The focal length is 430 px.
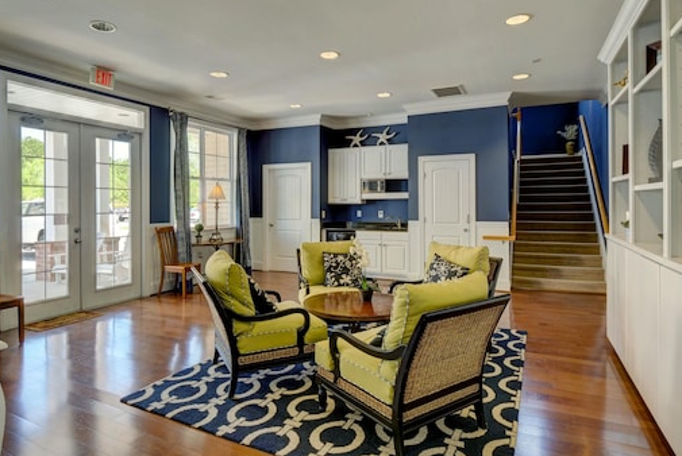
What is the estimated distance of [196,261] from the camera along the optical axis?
707cm

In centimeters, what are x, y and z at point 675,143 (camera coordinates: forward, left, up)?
(249, -183, 47)

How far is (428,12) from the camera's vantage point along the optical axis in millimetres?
3606

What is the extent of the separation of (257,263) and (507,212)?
4684mm

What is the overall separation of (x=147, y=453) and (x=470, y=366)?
5.93 ft

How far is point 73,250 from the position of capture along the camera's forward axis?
5.09 metres

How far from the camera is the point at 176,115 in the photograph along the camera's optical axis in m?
6.35

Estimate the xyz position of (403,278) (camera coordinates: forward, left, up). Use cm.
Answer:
(745, -104, -85)

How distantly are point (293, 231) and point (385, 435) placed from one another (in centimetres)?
599

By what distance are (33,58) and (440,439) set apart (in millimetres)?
5191

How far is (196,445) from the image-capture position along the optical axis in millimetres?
2351

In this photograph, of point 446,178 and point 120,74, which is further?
point 446,178

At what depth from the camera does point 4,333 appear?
13.8ft

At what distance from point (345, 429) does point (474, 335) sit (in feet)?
3.03

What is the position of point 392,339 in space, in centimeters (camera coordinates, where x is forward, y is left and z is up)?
(222, -25, -56)

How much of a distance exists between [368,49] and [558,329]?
137 inches

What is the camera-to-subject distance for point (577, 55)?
15.6 feet

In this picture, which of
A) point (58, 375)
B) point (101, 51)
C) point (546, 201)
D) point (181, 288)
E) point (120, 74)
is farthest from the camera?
point (546, 201)

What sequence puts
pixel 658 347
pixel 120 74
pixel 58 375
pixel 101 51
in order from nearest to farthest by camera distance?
pixel 658 347, pixel 58 375, pixel 101 51, pixel 120 74

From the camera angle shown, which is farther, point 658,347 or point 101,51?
point 101,51

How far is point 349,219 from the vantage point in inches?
336

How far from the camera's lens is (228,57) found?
178 inches
